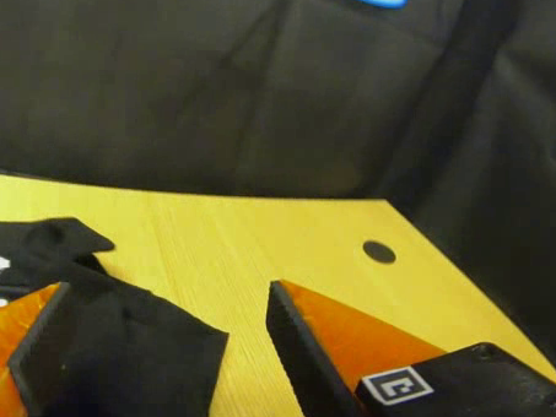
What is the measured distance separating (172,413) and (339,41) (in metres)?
0.557

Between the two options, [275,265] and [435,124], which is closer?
[275,265]

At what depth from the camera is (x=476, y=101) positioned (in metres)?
0.704

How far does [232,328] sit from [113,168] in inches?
12.15

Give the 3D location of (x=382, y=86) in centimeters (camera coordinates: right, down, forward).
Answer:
(18.7, -22.2, 62.2)

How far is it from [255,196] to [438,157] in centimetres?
41.7

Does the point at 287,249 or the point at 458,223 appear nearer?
the point at 287,249

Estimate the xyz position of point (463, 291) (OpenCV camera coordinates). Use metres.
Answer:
(0.293, 0.159, 0.550)

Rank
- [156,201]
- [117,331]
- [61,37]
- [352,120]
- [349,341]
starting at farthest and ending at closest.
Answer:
[352,120], [156,201], [61,37], [117,331], [349,341]

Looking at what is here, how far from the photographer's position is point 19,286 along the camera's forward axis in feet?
0.905

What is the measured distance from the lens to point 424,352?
0.103 m

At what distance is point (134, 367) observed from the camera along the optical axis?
261mm

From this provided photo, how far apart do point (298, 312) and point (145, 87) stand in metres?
0.419

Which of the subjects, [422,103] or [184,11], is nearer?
[184,11]

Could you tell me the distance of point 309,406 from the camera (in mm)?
102

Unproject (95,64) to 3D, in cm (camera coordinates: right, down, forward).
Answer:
(-21.6, -19.3, 39.8)

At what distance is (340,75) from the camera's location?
22.40 inches

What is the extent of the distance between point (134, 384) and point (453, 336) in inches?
14.88

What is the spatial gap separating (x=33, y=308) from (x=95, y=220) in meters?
0.320

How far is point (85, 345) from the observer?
0.254 meters

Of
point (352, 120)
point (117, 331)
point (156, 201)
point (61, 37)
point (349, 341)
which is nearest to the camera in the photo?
point (349, 341)

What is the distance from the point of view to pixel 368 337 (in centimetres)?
11.5

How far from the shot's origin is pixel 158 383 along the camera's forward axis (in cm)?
25.8
